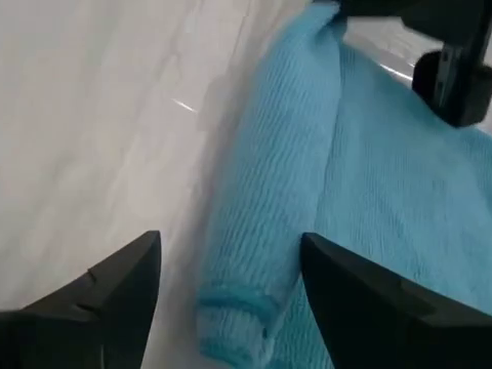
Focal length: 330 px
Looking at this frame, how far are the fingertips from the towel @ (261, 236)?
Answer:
0.5 inches
